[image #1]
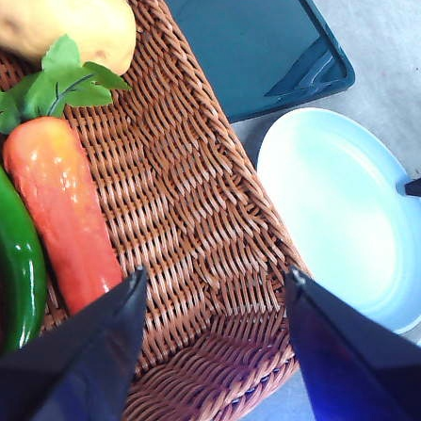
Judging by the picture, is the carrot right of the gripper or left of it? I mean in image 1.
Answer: left
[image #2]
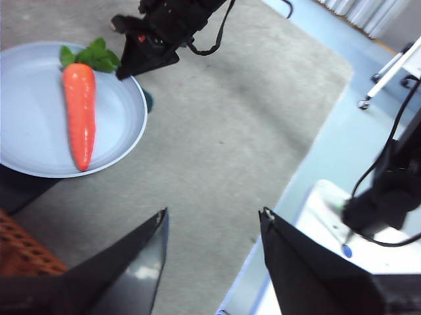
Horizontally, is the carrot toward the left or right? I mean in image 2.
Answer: left
